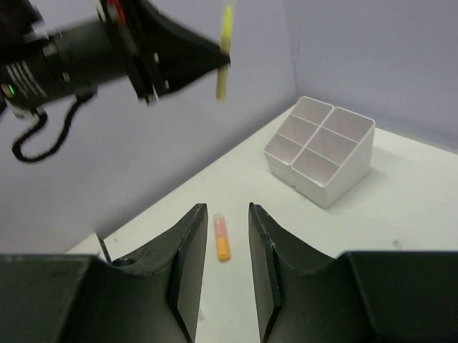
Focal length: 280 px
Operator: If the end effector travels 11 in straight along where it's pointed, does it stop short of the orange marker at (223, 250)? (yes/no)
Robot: no
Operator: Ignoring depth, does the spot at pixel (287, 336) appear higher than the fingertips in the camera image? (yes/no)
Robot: no
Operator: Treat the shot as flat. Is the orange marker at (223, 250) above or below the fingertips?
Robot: below
